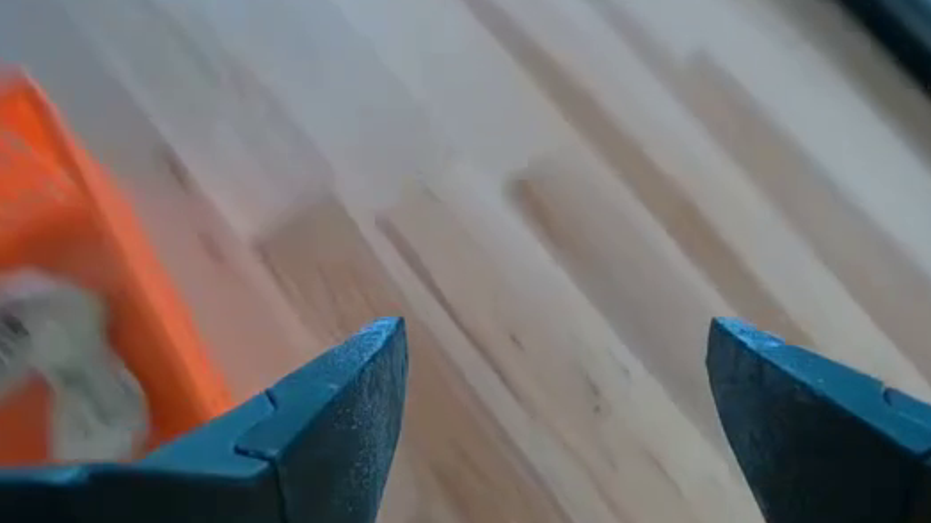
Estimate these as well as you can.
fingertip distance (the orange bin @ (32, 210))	0.21 metres
